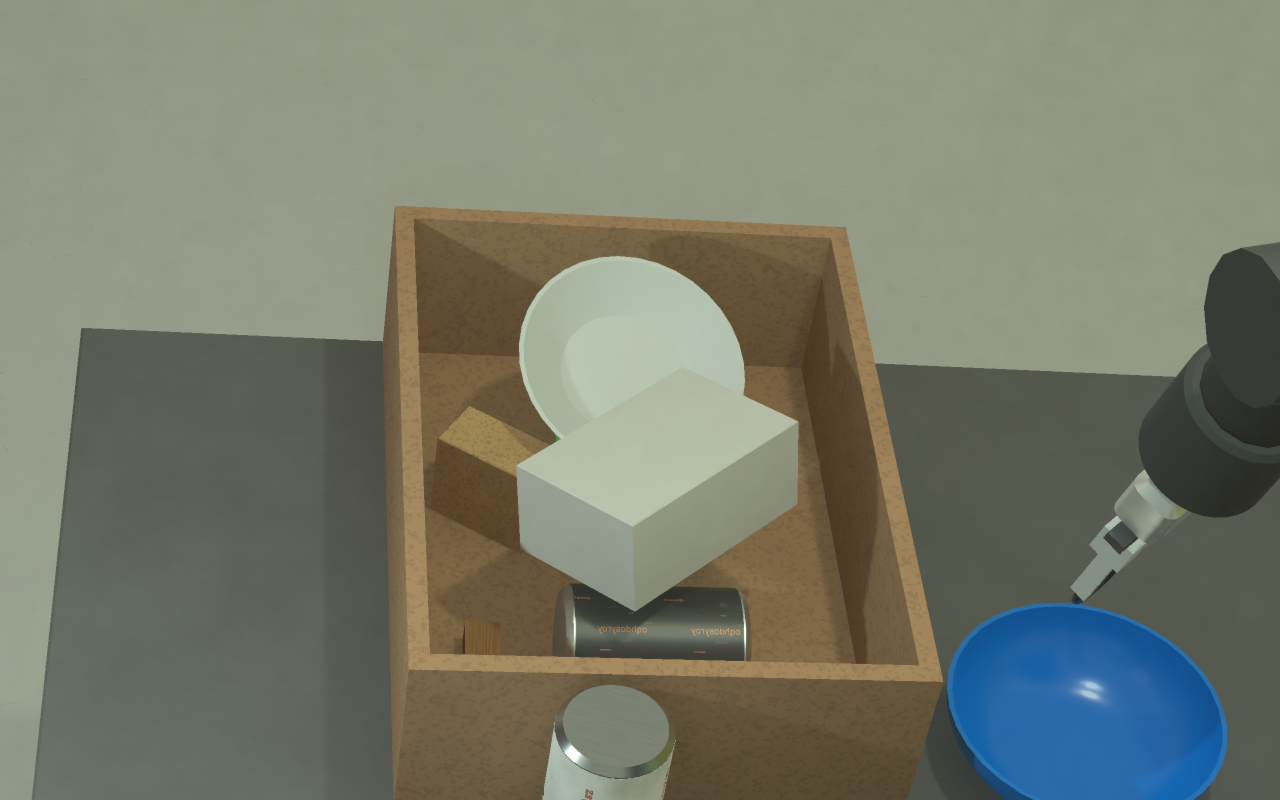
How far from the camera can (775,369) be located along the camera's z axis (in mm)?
1911

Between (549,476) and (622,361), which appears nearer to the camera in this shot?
(549,476)

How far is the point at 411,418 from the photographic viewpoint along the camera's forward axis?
1658mm

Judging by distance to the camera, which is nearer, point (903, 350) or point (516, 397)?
point (516, 397)

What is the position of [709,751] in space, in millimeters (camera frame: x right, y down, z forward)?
(40, 201, 1582)

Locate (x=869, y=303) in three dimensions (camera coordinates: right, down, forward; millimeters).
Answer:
(245, -103, 2963)

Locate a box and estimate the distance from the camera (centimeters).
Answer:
(657,487), 159.1 centimeters

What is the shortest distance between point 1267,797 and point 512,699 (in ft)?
1.58

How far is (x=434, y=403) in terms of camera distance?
6.042 feet

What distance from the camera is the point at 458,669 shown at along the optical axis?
4.978ft

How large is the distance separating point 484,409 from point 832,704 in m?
0.39

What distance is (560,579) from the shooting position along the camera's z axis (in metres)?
1.74

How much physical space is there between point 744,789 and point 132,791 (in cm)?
35.1

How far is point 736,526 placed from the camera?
163.9 cm

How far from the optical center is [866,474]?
5.609 ft

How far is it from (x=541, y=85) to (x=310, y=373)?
1368 millimetres

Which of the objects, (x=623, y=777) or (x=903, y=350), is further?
(x=903, y=350)

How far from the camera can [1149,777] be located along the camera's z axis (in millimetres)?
1676
